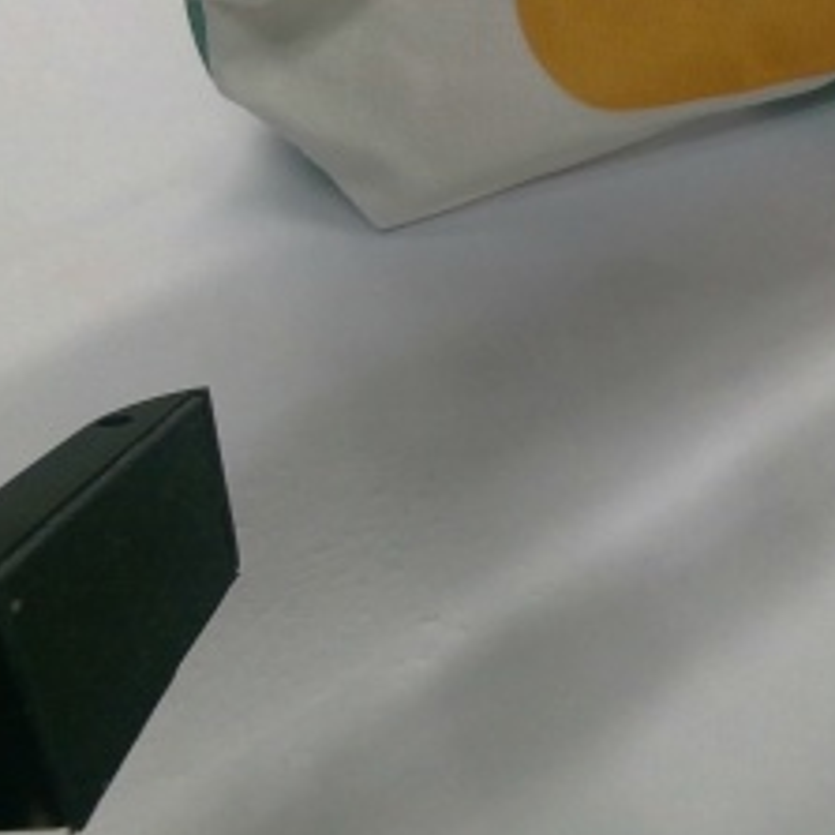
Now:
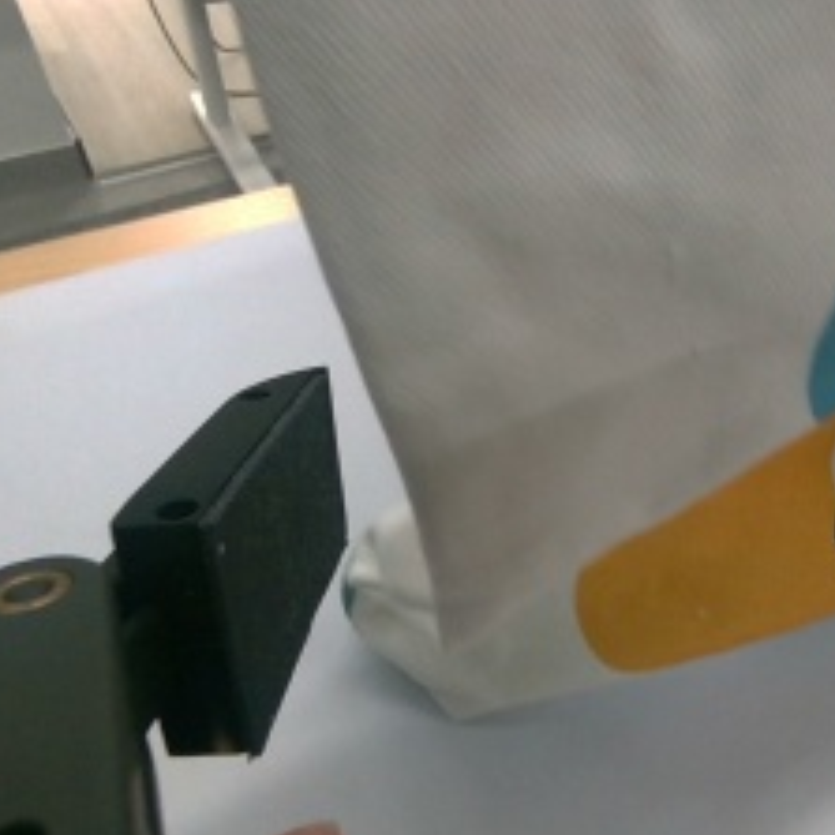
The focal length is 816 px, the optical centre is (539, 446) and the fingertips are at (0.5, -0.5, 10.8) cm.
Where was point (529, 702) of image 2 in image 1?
[480, 188]
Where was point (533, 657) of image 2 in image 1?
[467, 93]
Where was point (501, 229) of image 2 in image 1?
out of view
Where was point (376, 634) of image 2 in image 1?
[249, 81]
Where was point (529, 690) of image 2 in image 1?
[469, 154]
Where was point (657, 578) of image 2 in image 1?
out of view
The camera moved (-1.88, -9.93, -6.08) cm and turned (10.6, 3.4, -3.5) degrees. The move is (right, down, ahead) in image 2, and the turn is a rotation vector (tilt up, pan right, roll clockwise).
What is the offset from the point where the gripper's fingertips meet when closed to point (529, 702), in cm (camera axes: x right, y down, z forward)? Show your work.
Match in image 1: (480, 188)
Lens distortion: small
With the camera's turn undone = (480, 188) rotated by (-10.6, -3.4, 3.5) degrees = (445, 341)
Parallax in y = 341 − 702 = -361 px
Pixels from centre = 341 − 446 = -105 px
Depth = (focal length × move down − pixels from centre × move ahead) / parallax = (816 × (-9.93) − (-105) × (-6.08)) / (-361) = (-8102.88 − 638.4) / (-361) = -8741.28 / (-361) = 24.2 cm
Right of the camera = (x − centre x) × depth / focal length = (529 − 539) × 24.2 / 816 = -0.3 cm
Down from the camera = (y − centre y) × depth / focal length = (702 − 446) × 24.2 / 816 = 7.6 cm
Offset = (right, down, depth) − fingertips = (-0.3, 7.6, 24.2) − (0.5, -0.5, 10.8) = (-0.8, 8.1, 13.4) cm
If I closed now, would that point be between the fingertips? no
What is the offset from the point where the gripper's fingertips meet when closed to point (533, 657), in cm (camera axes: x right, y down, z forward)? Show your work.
Match in image 1: (467, 93)
Lens distortion: small
With the camera's turn undone = (467, 93) rotated by (-10.6, -3.4, 3.5) degrees = (440, 254)
Parallax in y = 254 − 657 = -403 px
Pixels from centre = 254 − 446 = -192 px
Depth = (focal length × move down − pixels from centre × move ahead) / parallax = (816 × (-9.93) − (-192) × (-6.08)) / (-403) = (-8102.88 − 1167.36) / (-403) = -9270.24 / (-403) = 23.0 cm
Right of the camera = (x − centre x) × depth / focal length = (533 − 539) × 23.0 / 816 = -0.2 cm
Down from the camera = (y − centre y) × depth / focal length = (657 − 446) × 23.0 / 816 = 5.9 cm
Offset = (right, down, depth) − fingertips = (-0.2, 5.9, 23.0) − (0.5, -0.5, 10.8) = (-0.7, 6.4, 12.2) cm
If I closed now, would that point be between the fingertips? no
